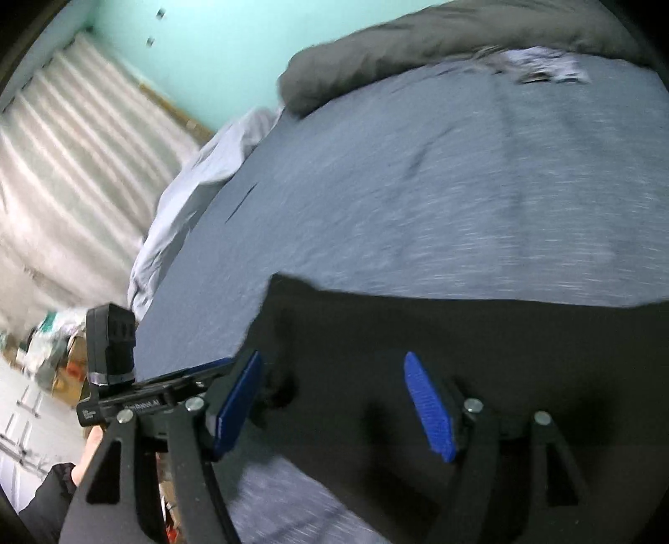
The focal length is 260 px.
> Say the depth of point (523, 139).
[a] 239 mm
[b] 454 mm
[a]
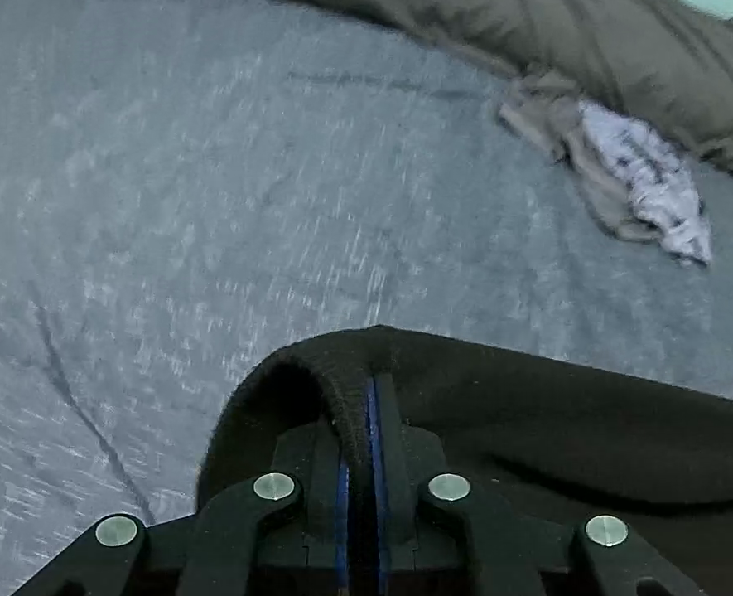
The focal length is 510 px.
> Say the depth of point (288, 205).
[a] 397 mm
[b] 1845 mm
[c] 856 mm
[a]
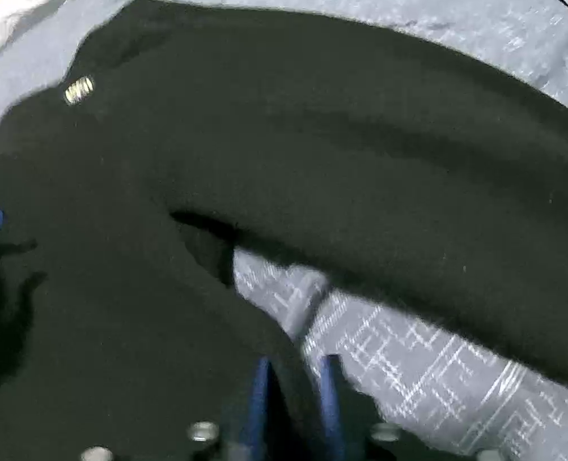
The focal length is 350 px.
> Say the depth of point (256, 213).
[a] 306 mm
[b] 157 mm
[b]
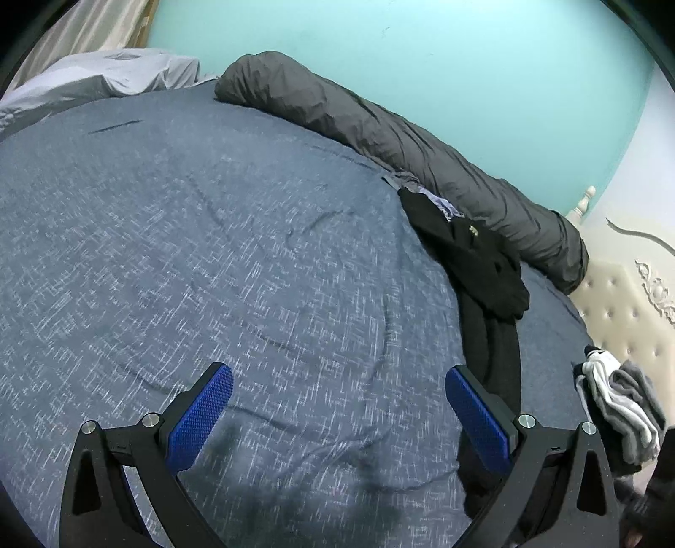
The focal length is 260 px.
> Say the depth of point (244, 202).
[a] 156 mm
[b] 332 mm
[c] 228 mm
[b]
